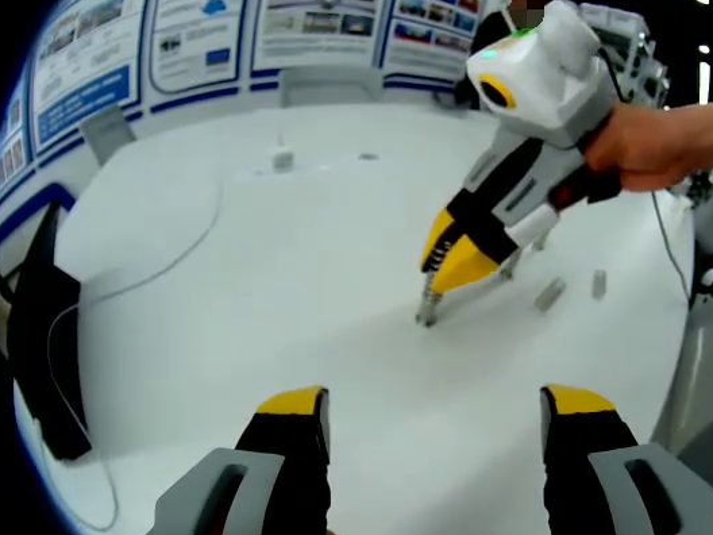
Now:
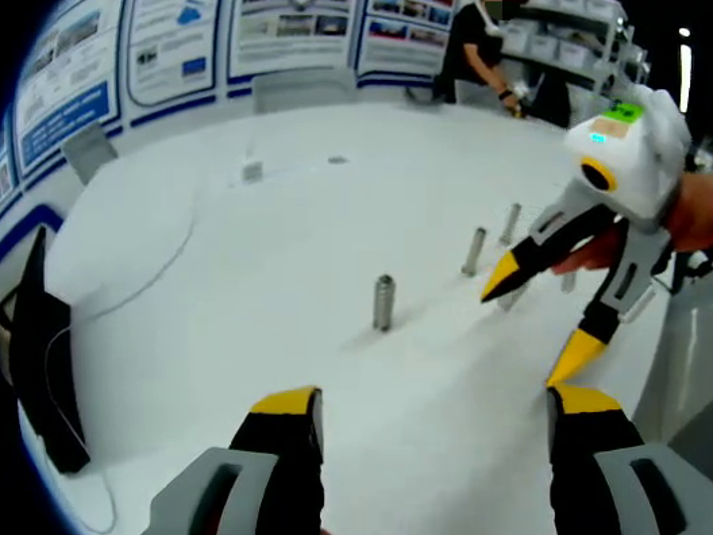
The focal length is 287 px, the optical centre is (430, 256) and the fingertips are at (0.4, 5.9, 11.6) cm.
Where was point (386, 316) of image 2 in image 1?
[431, 313]
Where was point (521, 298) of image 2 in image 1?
[555, 304]
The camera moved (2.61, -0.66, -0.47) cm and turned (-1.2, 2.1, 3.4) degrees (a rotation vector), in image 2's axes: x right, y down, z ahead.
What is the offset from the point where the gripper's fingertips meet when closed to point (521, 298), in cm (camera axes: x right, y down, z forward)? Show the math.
Same point in image 1: (555, 304)
Lens distortion: too large to triangulate
Estimated depth: about 30.3 cm
Right of the camera: about 10.0 cm
Down from the camera: about 4.6 cm
From the fingertips = (right, down, depth) - fingertips = (10.0, 4.6, 30.3) - (0.4, 5.9, 11.6) = (9.6, -1.3, 18.7) cm
Between the fingers? no
